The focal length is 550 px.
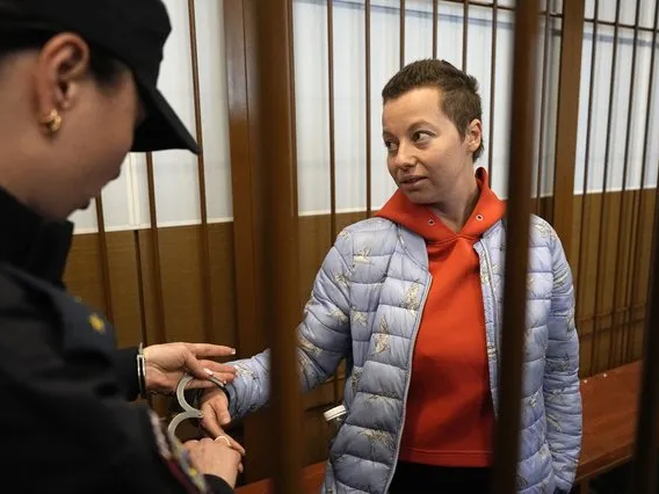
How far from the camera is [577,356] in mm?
1179

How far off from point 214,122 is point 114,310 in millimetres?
614

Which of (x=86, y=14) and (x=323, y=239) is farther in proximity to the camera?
(x=323, y=239)

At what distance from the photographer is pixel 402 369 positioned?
3.31ft

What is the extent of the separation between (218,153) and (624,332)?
2.11 metres

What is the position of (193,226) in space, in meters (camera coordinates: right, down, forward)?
(-0.41, -0.06, 1.63)

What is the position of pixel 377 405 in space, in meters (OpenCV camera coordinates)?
(0.09, 0.30, 1.03)

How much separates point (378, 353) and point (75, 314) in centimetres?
68

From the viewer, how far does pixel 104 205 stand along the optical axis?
59.1 inches

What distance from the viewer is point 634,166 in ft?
8.46

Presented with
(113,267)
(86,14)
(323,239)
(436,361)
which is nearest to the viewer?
(86,14)

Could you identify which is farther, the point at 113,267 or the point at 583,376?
the point at 583,376

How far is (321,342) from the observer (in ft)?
3.56

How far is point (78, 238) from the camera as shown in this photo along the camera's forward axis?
4.85ft

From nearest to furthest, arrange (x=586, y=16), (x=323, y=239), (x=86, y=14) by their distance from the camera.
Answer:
(x=86, y=14), (x=323, y=239), (x=586, y=16)

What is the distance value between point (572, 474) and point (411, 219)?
670mm

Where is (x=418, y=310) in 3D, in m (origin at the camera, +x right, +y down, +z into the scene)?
(0.17, 0.12, 1.02)

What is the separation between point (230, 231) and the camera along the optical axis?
66.1 inches

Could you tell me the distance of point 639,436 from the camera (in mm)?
430

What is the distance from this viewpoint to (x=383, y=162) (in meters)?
1.95

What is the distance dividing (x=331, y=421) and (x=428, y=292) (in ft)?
1.08

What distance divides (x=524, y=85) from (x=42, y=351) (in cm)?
38
